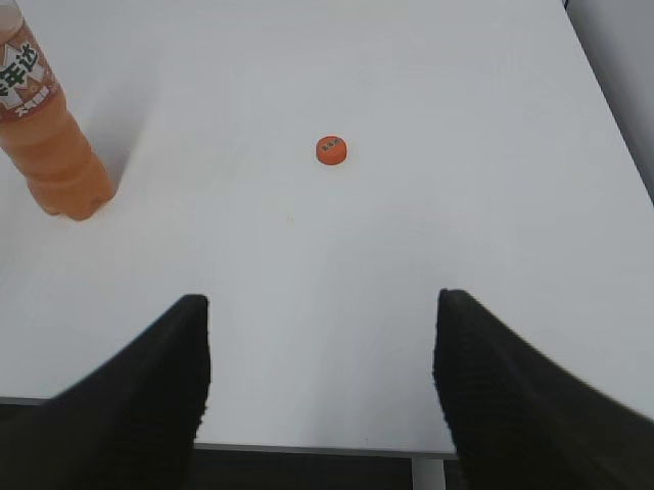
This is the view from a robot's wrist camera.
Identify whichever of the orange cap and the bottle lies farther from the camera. orange cap
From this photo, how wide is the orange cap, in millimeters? 28
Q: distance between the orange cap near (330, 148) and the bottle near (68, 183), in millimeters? 217
